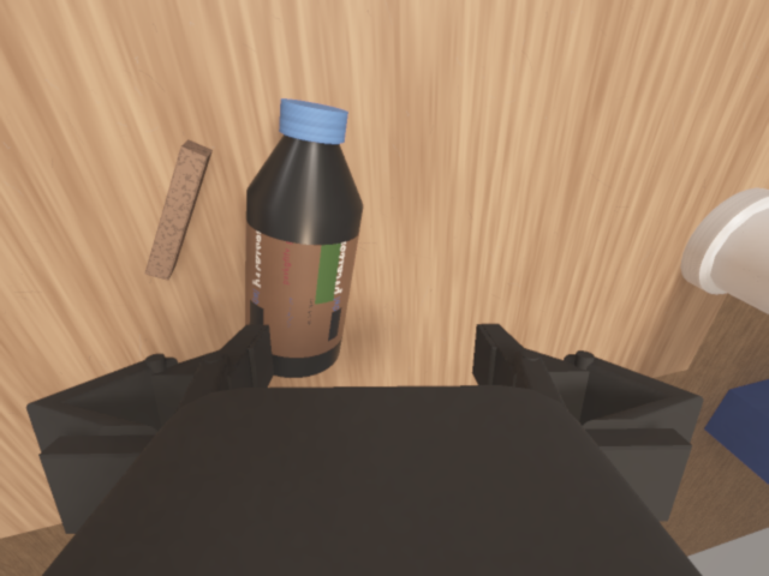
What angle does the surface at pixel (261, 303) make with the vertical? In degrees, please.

roughly 45 deg

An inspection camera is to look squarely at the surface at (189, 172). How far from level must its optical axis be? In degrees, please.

roughly 90 deg

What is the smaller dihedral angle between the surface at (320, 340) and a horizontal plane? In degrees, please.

roughly 23 deg

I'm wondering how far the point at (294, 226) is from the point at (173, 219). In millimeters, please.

roughly 69 mm

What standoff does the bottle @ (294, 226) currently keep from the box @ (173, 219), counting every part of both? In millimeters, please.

roughly 21 mm

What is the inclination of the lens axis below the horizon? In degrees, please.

roughly 56 deg

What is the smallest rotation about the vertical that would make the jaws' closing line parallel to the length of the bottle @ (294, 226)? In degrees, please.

roughly 80 deg

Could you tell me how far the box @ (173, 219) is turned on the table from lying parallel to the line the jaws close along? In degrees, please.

roughly 62 deg

